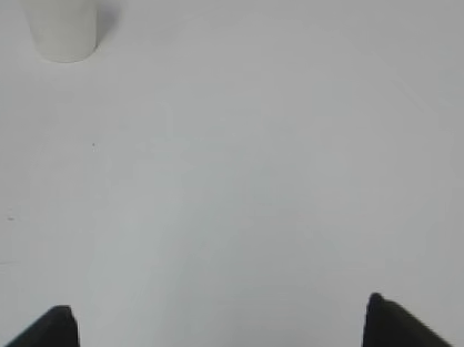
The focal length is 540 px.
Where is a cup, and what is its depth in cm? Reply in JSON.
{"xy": [60, 16], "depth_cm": 43.7}
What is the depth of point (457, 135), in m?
0.48
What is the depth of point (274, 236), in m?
0.39
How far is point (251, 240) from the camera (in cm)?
38.7
